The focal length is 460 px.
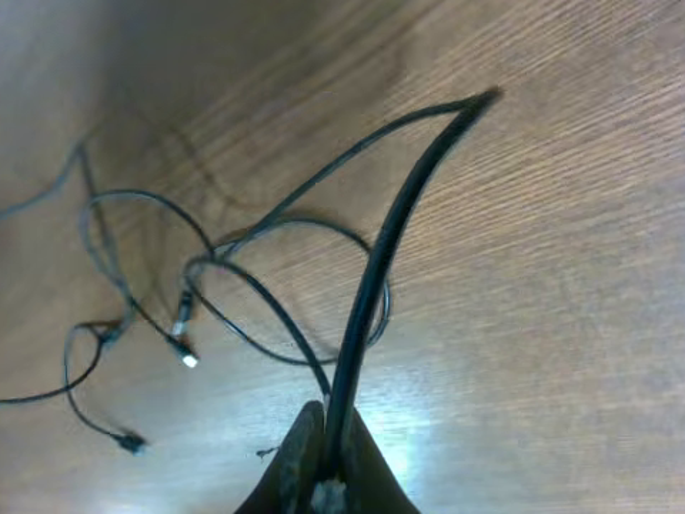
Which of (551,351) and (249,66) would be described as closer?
(551,351)

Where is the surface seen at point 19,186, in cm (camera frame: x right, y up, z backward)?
(-29.8, 6.5, -41.7)

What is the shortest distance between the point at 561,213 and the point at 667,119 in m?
0.05

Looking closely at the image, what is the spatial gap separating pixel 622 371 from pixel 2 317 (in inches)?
23.99

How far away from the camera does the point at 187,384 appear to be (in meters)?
0.36

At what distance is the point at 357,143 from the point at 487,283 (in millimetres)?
90

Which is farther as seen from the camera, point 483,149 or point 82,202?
point 82,202

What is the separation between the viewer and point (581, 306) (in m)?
0.19

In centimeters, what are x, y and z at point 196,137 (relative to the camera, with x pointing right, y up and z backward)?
(-9.0, 7.3, -28.1)

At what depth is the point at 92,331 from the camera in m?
0.42

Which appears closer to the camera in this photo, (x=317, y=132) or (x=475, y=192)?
(x=475, y=192)

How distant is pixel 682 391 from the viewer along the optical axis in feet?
0.60

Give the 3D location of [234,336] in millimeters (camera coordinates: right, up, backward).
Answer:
(-73, -54, -313)

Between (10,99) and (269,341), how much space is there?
316mm

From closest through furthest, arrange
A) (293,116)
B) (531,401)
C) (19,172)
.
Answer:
(531,401) → (293,116) → (19,172)

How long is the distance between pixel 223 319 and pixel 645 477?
0.807 ft

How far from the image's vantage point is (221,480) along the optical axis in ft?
1.22

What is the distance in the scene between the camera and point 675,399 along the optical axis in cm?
18.4

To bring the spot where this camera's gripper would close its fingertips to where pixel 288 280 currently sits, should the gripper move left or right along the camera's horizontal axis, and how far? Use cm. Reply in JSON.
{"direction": "left", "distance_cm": 3.0}

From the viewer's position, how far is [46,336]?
473 millimetres

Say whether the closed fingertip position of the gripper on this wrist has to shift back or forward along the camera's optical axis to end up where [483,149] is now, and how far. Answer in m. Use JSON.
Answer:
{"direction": "forward", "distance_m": 0.101}

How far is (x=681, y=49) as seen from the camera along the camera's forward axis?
15.4 cm

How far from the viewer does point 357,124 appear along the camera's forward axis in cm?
22.3

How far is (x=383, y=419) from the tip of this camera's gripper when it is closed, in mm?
181

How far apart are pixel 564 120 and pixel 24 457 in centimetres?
75.0

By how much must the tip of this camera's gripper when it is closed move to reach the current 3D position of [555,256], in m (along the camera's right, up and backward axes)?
(0.090, 0.035, -0.097)

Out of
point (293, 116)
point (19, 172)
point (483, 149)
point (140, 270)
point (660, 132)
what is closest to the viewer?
point (660, 132)
